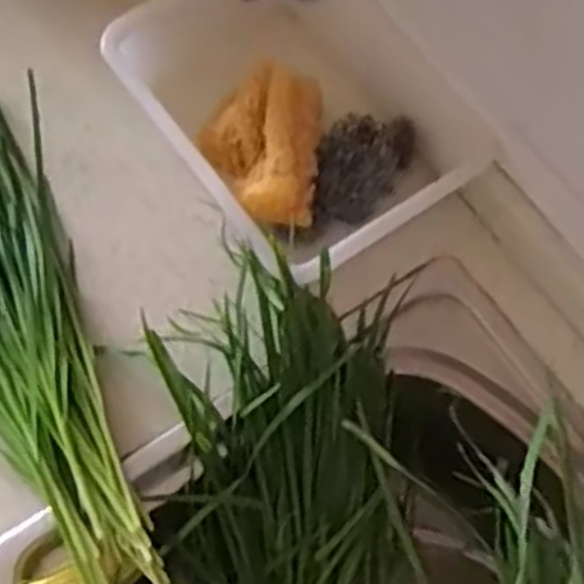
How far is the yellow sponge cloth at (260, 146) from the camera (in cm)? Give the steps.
Edge pixels: (269, 61), (269, 228)
True size ≈ 12.8 cm
Size in pixels = 228 - 61 = 167 px
Focal length ≈ 870 px
Depth = focal length · true size / size in pixels = 870 · 12.8 / 167 = 66.7 cm
